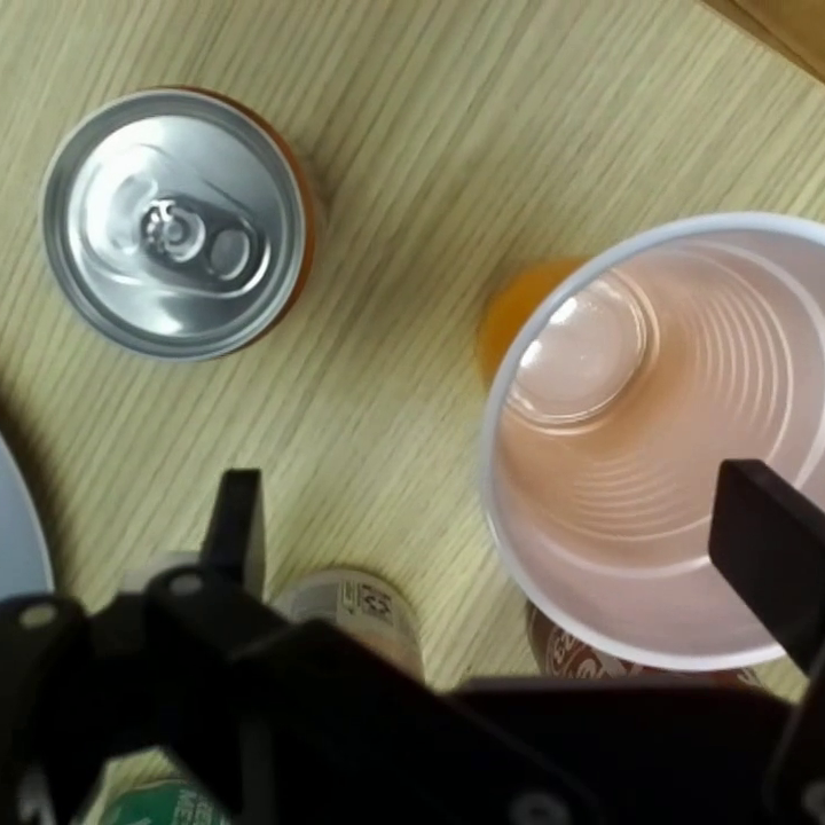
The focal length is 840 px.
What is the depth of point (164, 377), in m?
0.286
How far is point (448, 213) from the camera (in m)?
0.269
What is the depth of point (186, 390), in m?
0.287
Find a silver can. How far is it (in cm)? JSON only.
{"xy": [179, 210], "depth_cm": 16.9}
